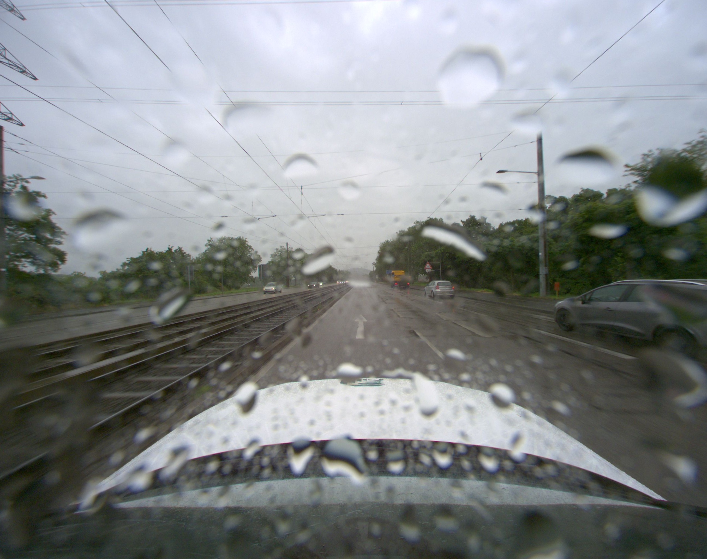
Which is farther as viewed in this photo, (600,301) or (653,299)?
(600,301)

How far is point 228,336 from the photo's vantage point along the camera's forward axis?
8.20m

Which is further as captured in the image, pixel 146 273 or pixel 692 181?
pixel 146 273

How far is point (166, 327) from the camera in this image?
10111 mm

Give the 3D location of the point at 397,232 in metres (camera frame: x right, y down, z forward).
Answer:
(11.45, -13.06, 76.70)

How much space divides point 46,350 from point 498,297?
818 inches

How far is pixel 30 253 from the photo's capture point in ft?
62.1

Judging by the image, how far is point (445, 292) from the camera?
20044 mm

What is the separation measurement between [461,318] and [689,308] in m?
5.70

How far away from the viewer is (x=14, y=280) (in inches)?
750

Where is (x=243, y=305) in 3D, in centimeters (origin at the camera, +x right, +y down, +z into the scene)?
(-792, 186, 1822)

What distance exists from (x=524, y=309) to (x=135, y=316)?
65.4 ft

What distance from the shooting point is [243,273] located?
74.4 m

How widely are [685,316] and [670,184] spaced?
1189 centimetres

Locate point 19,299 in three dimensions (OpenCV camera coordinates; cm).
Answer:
(-2077, 128, 1621)

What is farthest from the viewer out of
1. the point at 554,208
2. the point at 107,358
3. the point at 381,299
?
the point at 554,208

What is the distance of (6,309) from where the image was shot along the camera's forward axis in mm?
16076

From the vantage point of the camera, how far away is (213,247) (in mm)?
74717

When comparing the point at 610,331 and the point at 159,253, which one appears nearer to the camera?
the point at 610,331

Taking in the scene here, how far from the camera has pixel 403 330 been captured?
300 inches

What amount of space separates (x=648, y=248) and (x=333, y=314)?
13.2m

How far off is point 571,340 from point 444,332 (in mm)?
2841

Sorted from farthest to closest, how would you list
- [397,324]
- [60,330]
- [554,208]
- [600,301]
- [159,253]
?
[554,208], [159,253], [60,330], [397,324], [600,301]
